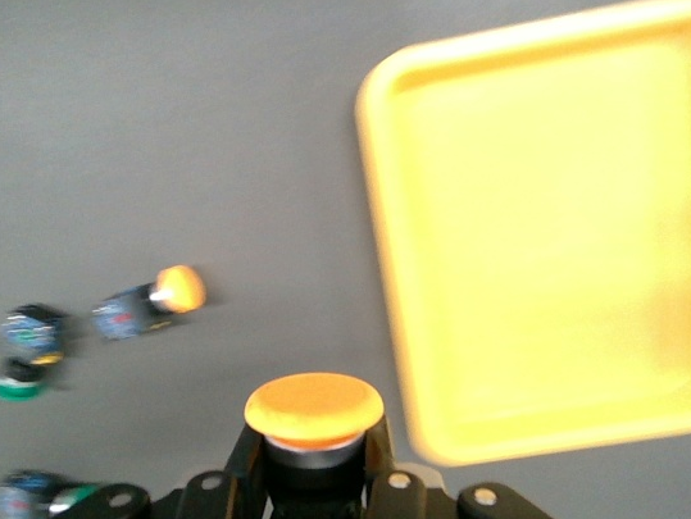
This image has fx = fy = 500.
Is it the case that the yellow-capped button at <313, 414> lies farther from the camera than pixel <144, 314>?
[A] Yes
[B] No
B

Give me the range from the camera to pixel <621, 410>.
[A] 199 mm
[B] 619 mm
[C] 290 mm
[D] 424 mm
D

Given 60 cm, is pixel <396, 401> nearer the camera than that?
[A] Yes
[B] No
A

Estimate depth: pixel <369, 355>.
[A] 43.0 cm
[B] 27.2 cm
A

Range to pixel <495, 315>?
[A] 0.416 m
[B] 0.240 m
A

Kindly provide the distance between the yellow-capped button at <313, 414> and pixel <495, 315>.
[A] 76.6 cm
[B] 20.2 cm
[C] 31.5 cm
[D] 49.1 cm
C

